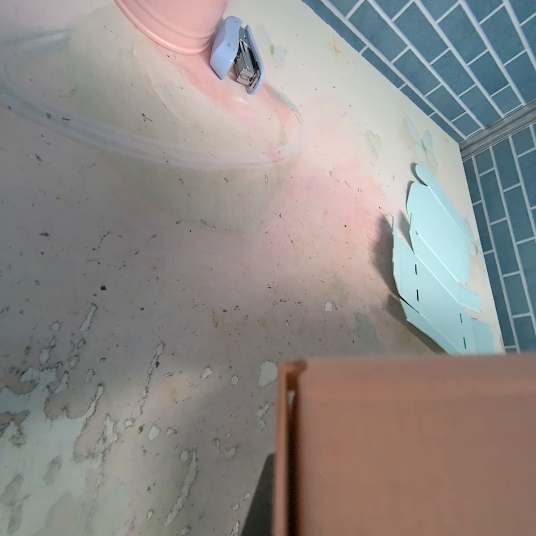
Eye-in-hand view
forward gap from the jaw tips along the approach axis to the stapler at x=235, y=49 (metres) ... 0.274
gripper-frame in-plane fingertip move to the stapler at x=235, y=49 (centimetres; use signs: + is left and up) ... 4.4, 15.0
